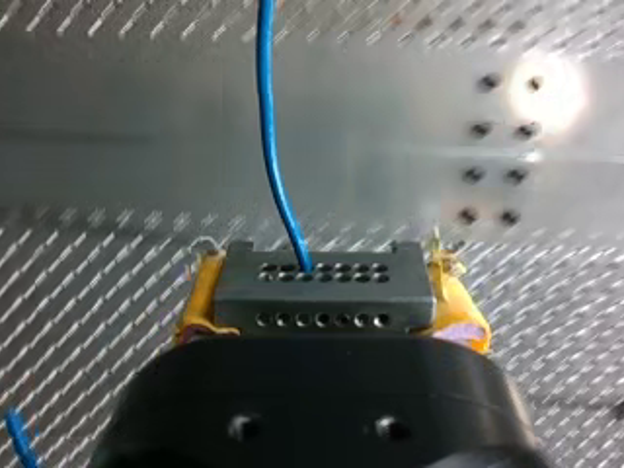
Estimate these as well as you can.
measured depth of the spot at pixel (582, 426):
49.8cm
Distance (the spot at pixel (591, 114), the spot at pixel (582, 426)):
26.5cm
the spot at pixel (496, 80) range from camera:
41.4cm
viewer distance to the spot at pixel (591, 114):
41.9cm
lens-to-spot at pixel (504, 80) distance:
41.4cm
